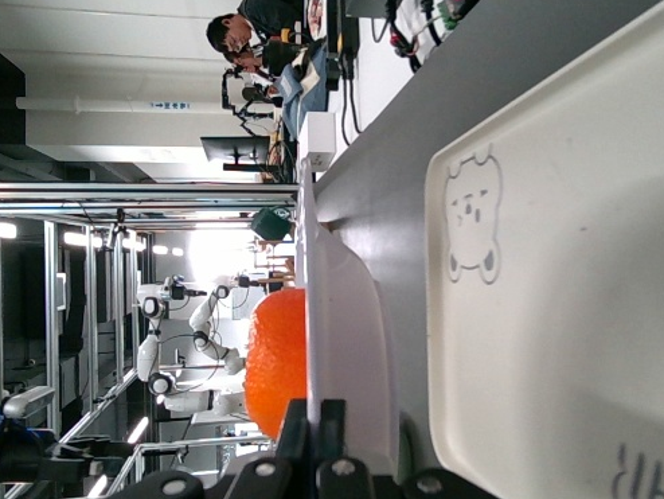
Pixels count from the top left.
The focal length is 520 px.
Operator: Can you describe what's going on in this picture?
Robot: The view is turned sideways and shows a grey tabletop with a cream tray, a pale dish and an orange fruit beside the dark gripper. Behind them is a lab-like room with metal frames and white robot arms. People are near a desk with a monitor in the background.
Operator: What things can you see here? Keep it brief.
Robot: Cream tray, pale dish, orange fruit, gripper, robot arms, metal frames, monitor, people, cables
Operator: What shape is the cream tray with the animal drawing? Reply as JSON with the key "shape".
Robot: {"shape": "rectangle with rounded corners"}
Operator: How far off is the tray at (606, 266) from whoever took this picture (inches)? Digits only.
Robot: 9.6
